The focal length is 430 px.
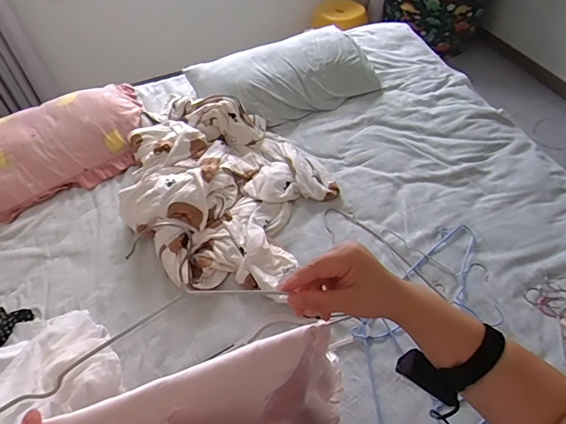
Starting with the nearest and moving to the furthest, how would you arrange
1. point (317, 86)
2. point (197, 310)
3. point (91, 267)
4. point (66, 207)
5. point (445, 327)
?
1. point (445, 327)
2. point (197, 310)
3. point (91, 267)
4. point (66, 207)
5. point (317, 86)

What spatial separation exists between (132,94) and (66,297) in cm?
88.6

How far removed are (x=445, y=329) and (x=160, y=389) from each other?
284 millimetres

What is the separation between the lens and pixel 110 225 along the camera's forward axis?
1.280 m

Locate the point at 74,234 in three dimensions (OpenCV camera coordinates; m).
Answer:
(-0.624, 0.067, 1.278)

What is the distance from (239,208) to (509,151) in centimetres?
89.0

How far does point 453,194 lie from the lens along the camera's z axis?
127.6 centimetres

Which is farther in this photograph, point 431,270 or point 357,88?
point 357,88

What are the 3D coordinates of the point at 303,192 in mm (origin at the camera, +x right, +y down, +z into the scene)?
(62, -58, 1295)

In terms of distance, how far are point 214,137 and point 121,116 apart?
33.0cm

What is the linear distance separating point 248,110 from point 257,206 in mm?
435

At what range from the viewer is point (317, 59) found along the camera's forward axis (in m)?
1.671

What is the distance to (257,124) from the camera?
1.498 meters

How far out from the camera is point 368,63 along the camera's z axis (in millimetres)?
1738

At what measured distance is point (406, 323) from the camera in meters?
0.435

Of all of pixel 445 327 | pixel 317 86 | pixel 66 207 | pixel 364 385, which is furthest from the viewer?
pixel 317 86

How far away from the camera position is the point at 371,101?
1656 mm

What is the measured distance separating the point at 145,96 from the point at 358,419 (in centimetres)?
140.8

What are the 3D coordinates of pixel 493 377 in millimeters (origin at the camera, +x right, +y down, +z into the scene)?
(205, 161, 420)

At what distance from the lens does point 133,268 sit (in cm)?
115.4

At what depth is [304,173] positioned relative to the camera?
4.348 feet

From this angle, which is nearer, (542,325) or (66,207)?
(542,325)

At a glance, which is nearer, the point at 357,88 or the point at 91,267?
the point at 91,267
